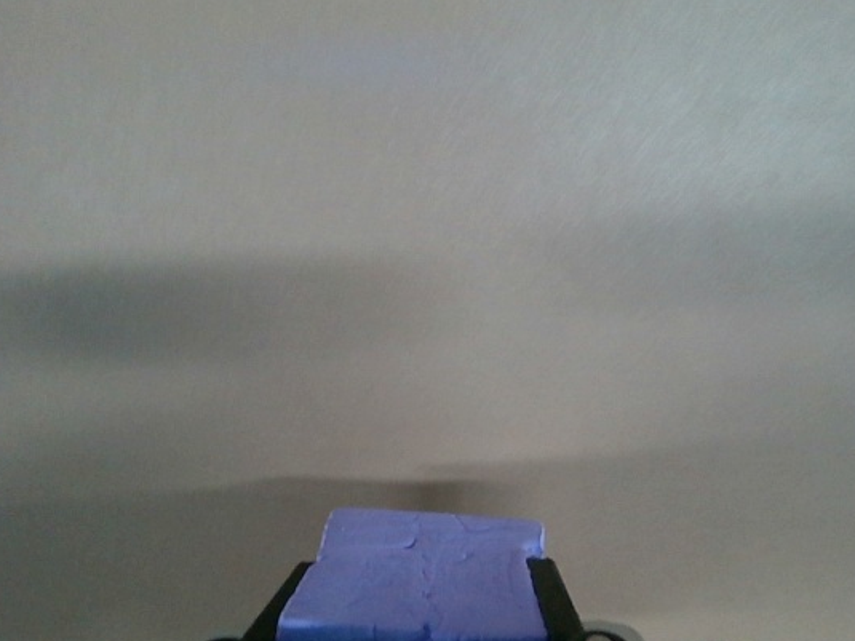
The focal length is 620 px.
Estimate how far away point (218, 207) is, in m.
0.19
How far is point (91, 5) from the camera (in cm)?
17.7
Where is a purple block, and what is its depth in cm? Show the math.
Location: (411, 629)
Edge pixels: (280, 625), (542, 625)
Size in the image = 542 - 280 = 262 px
Physical size ≈ 5.2 cm
Distance from the camera = focal length * physical size / size in the image = 620 * 5.2 / 262 = 12.3 cm
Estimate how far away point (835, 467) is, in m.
0.22
